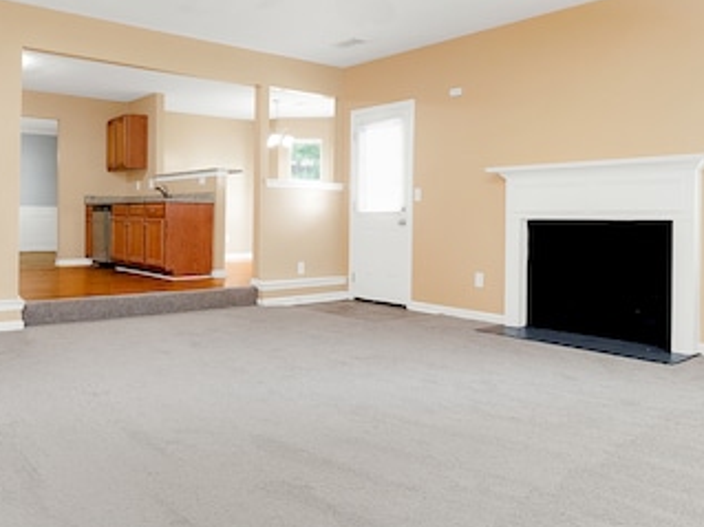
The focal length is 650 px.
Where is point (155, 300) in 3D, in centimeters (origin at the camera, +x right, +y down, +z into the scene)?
(-183, 33, 587)

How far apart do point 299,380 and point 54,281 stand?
4428 mm

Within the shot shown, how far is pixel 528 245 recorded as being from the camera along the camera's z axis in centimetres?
551

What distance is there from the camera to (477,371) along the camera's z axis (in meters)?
4.04

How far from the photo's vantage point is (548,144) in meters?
5.43

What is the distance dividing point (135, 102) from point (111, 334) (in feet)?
17.7

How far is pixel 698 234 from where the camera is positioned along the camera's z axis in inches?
182

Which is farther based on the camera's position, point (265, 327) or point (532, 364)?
point (265, 327)

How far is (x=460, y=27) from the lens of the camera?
5.73 metres

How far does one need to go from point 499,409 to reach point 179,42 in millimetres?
4374

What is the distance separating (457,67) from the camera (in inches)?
239

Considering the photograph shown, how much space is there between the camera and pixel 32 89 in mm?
8410

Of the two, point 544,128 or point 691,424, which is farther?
point 544,128

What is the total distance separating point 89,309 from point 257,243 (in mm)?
1816

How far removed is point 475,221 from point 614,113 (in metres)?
1.50

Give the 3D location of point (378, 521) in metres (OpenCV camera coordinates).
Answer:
(0.07, 0.78, 2.05)

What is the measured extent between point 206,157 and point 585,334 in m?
6.87

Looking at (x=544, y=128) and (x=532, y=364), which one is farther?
(x=544, y=128)

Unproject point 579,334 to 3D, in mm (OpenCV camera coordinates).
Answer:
(1741, 529, 5233)

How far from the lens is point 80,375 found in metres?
3.63

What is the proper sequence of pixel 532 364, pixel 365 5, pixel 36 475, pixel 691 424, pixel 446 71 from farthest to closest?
pixel 446 71 > pixel 365 5 > pixel 532 364 > pixel 691 424 > pixel 36 475

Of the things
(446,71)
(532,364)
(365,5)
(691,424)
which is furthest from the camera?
(446,71)

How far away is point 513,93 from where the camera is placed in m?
5.63
